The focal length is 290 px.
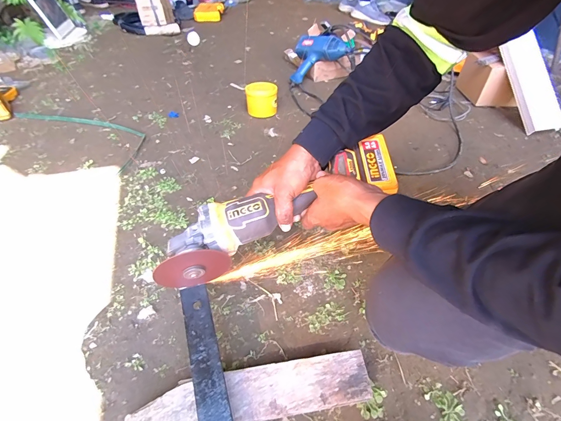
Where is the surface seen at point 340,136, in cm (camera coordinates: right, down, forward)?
(8.5, -10.6, 41.6)

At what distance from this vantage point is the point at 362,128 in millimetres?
418

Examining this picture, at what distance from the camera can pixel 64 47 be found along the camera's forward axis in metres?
1.531

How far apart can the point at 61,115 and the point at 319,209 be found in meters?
1.112

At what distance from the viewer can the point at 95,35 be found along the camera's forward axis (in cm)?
170.4

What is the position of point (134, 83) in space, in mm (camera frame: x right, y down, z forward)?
(-641, -560, 1302)

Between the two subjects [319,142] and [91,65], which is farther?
[91,65]

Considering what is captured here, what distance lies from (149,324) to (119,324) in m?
0.052

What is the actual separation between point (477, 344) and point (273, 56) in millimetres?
1584

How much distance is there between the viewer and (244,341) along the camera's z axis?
0.498m

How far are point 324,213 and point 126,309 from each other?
0.405 metres

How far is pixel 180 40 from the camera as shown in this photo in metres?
1.723

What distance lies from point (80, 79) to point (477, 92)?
1.649m

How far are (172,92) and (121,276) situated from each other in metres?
0.895

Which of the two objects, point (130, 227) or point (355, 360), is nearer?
point (355, 360)

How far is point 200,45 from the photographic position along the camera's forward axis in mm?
1691

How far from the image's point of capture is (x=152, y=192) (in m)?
0.764

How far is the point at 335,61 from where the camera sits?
126.1 centimetres

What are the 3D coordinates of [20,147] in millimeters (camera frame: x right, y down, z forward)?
(-793, -192, 912)

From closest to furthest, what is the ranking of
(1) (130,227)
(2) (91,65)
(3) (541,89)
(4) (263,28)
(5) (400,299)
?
(5) (400,299), (1) (130,227), (3) (541,89), (2) (91,65), (4) (263,28)

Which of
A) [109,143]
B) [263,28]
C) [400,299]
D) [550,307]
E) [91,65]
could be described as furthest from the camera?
[263,28]

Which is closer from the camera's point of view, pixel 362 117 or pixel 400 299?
pixel 400 299

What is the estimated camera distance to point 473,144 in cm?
93.4
